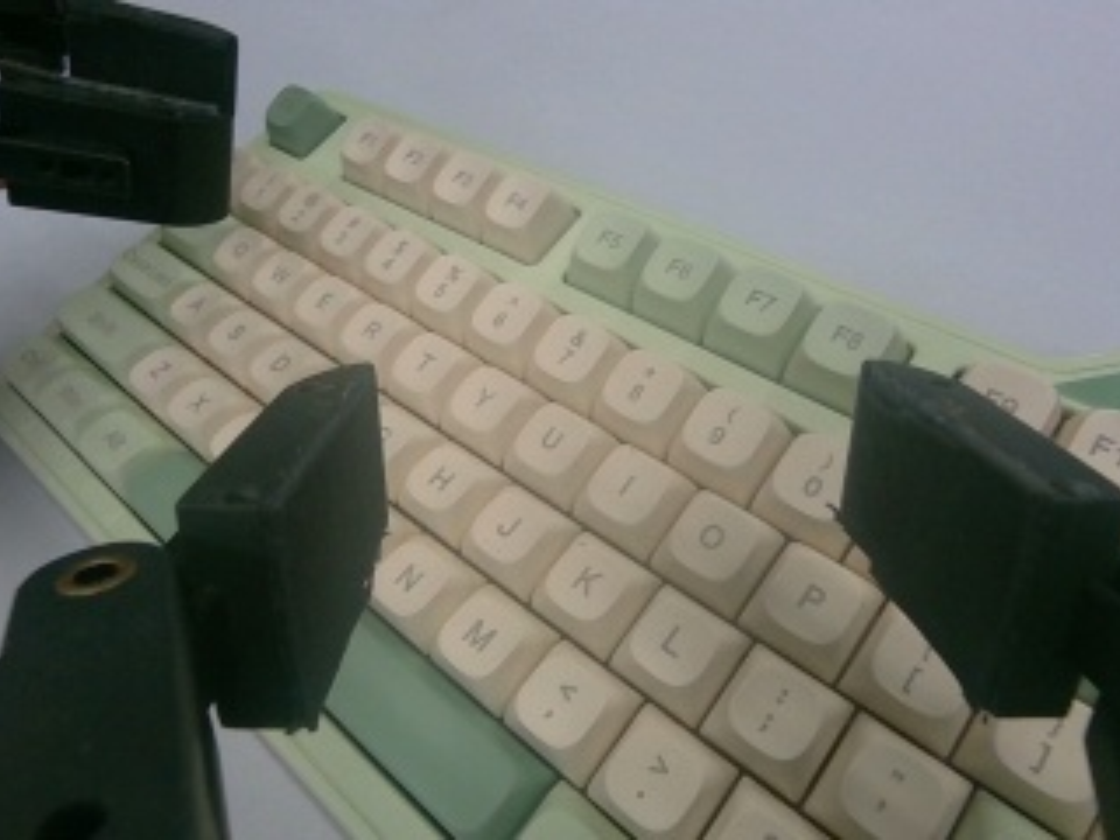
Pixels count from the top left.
**Question:** How wide does the hand have to open to take one of the letter keys?
**Answer:** 17 millimetres

